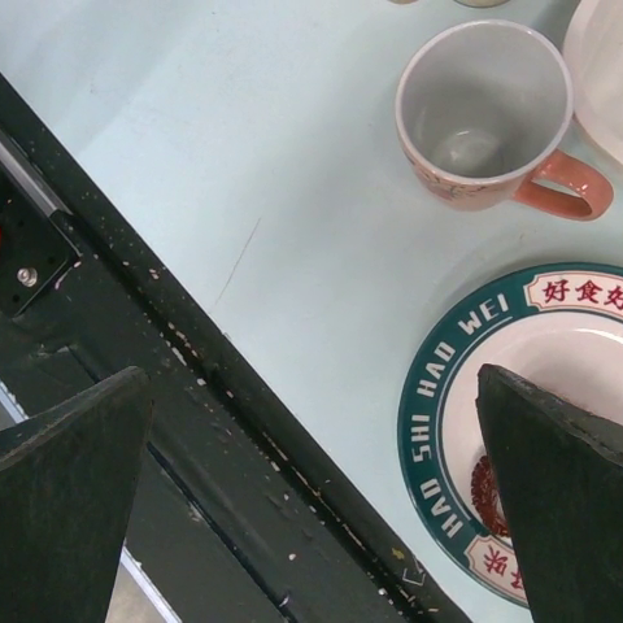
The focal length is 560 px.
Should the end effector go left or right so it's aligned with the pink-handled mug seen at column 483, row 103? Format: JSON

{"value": "right"}

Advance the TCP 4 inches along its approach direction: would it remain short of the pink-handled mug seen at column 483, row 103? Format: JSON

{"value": true}

